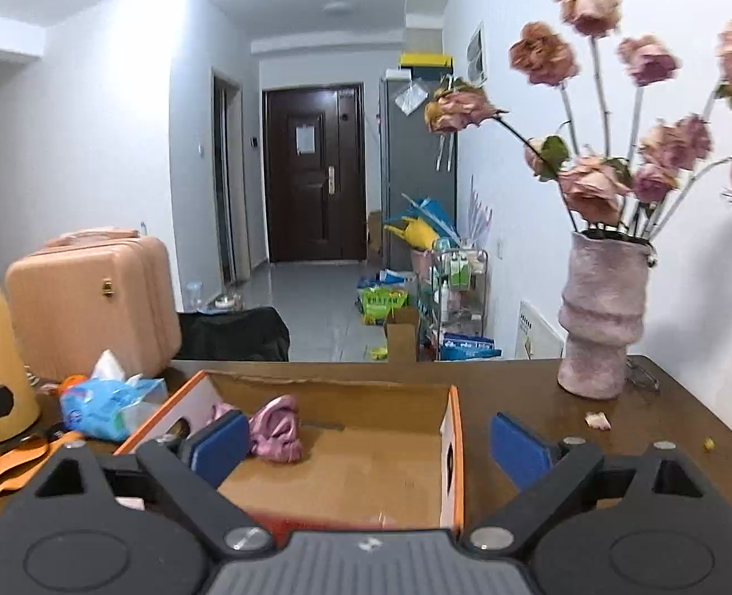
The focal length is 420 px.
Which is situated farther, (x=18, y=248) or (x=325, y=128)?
(x=325, y=128)

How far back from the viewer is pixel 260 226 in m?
4.705

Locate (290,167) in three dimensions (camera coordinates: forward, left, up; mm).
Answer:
(4673, 881, 1528)

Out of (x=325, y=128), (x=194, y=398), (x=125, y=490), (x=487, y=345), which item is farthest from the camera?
(x=325, y=128)

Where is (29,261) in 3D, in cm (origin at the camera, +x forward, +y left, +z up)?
(53.3, 56.6, 6.9)

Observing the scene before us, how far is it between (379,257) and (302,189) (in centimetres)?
126.8

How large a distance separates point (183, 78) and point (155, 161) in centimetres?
70.1

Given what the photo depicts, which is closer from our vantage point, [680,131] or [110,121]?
[680,131]

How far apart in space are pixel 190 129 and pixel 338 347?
2.010 metres

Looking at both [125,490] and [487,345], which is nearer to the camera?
[125,490]

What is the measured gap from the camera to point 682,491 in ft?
0.207

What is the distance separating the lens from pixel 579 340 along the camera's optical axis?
552mm

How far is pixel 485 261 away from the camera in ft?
6.809

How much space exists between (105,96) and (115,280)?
2829 mm

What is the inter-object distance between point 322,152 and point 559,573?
16.111 feet

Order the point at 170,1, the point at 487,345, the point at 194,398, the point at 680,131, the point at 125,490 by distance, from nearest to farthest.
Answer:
1. the point at 125,490
2. the point at 680,131
3. the point at 194,398
4. the point at 487,345
5. the point at 170,1

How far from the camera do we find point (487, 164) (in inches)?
81.06

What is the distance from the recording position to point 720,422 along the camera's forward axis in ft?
1.437

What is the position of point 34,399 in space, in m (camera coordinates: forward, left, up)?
(0.501, 0.538, -0.156)

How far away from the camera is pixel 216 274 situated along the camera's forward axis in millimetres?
3547

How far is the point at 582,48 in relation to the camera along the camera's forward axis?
861mm

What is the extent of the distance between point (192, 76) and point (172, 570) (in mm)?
3485

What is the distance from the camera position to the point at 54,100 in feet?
7.764
